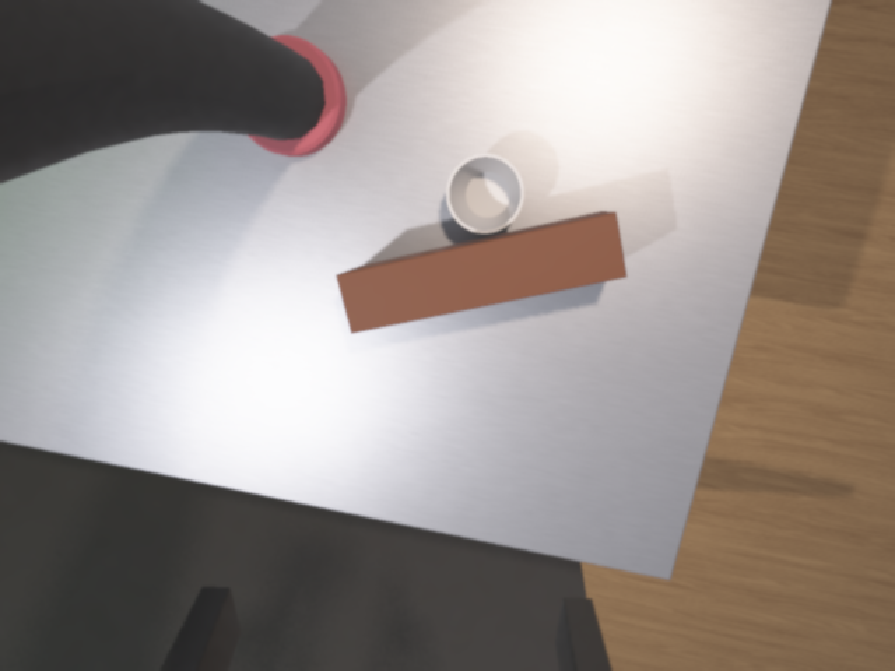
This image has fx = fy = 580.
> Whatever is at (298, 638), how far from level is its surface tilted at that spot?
approximately 90 deg
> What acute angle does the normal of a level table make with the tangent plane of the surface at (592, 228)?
approximately 90 deg
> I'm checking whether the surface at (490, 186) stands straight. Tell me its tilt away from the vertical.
approximately 90 deg
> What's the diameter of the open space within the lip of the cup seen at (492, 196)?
approximately 5.3 cm
